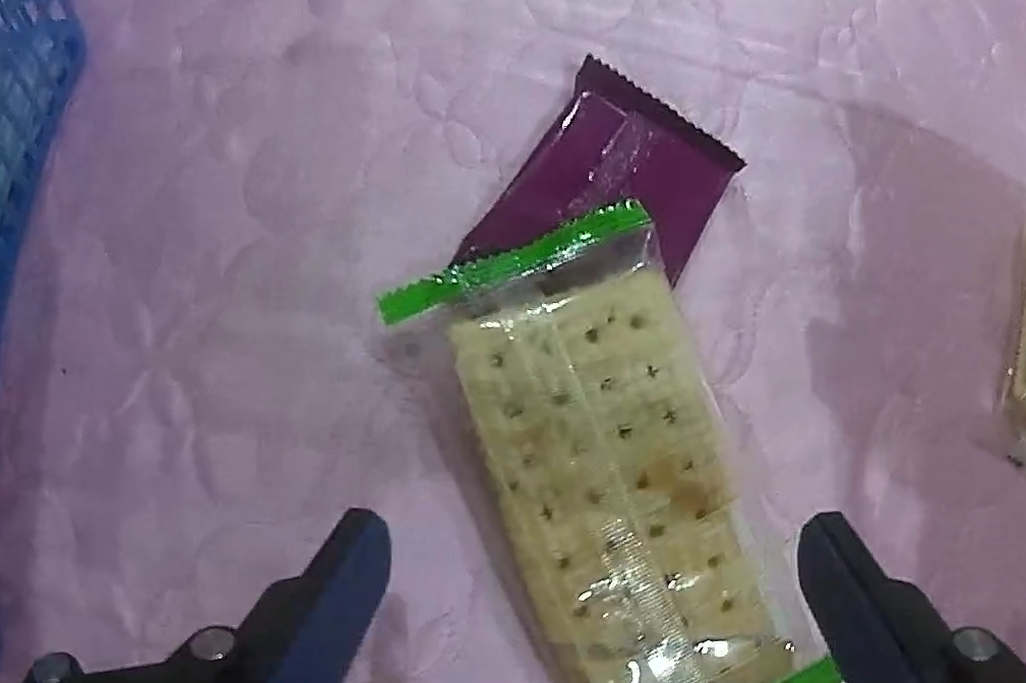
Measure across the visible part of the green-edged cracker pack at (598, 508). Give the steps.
Physical span ≈ 5.3 cm
Edge pixels: (511, 549), (725, 451)
Apparent span = √((725 − 511)² + (549 − 451)²) = 235 px
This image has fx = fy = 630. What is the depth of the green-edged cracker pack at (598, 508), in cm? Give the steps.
Distance = focal length × physical span ÷ apparent span = 630 × 5.3 ÷ 235 = 14.2 cm
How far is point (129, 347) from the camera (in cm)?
12.3
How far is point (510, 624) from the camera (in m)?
0.128
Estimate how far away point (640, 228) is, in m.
0.149
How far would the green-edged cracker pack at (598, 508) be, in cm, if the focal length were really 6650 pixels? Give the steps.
Distance = focal length × physical span ÷ apparent span = 6650 × 5.3 ÷ 235 = 150.0 cm
